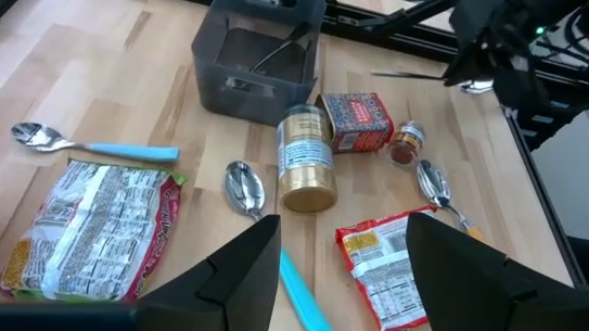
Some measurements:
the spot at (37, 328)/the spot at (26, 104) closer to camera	the spot at (37, 328)
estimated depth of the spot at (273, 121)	0.426 m
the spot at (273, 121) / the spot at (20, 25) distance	0.336 m
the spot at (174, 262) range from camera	0.324 m
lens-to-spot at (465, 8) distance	0.391 m
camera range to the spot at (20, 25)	0.447 m
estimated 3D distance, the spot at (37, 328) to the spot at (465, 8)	0.462 m
